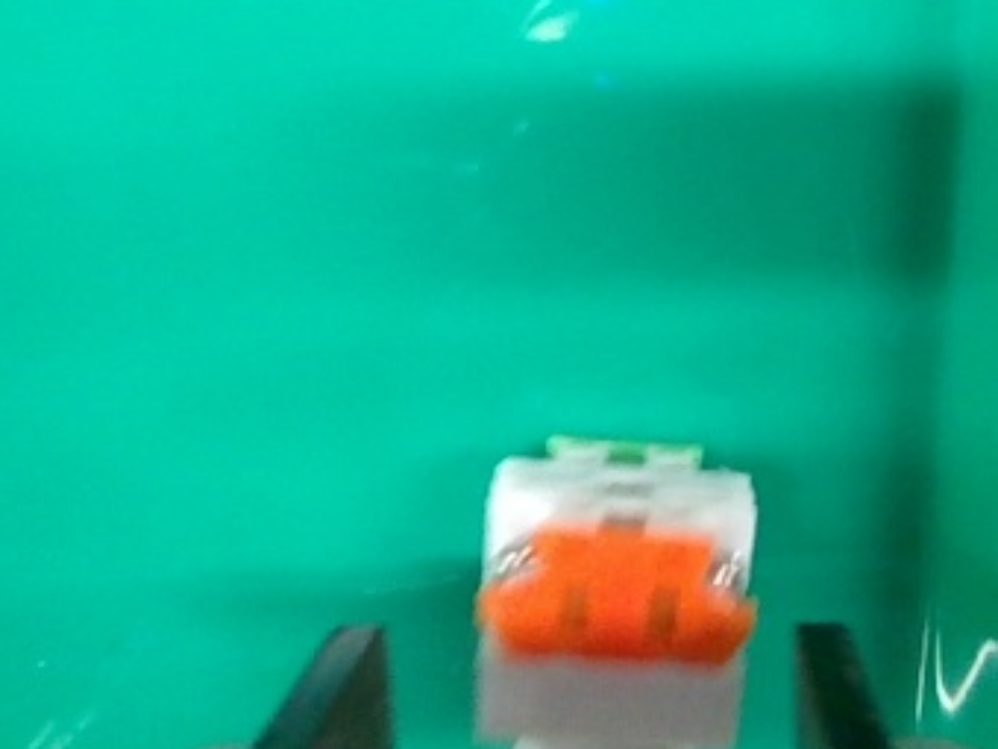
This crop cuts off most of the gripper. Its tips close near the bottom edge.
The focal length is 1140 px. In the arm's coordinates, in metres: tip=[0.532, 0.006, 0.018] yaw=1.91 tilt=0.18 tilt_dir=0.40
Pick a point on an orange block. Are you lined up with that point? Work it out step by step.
Orange block: pixel (614, 644)
Going straight down, the gripper lands at: (592, 730)
Gap right in the picture: about 0.004 m
Gap up in the picture: about 0.019 m
Picture right, in the arm's axes = (cos(yaw), sin(yaw)) = (cos(1.91), sin(1.91)) = (-0.333, 0.943)
Picture up, in the arm's axes = (-sin(yaw), cos(yaw)) = (-0.943, -0.333)
Move = gap right * picture right + gap up * picture up = 0.004 * (-0.333, 0.943) + 0.019 * (-0.943, -0.333) = (-0.019, -0.003) m
Goal = tip + move = (0.532, 0.006) + (-0.019, -0.003) = (0.513, 0.003) m
Distance to move = sqrt((-0.019)^2 + (-0.003)^2) = 0.019 m
Lined up (within 0.02 m)? 0.019 < 0.02, so yes
